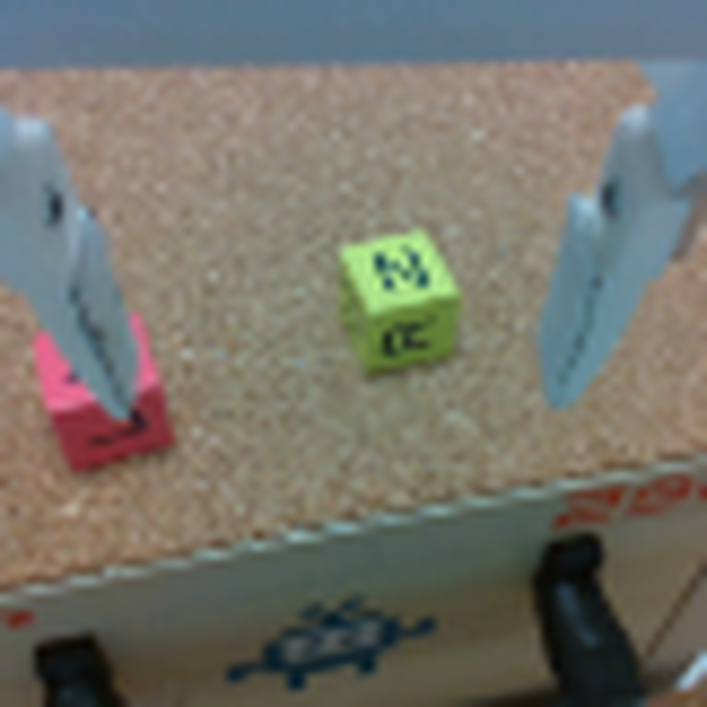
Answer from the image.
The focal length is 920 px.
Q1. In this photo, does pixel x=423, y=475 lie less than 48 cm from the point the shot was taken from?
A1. yes

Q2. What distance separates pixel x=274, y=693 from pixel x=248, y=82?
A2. approx. 29.4 cm

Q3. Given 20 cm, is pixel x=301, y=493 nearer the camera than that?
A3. no

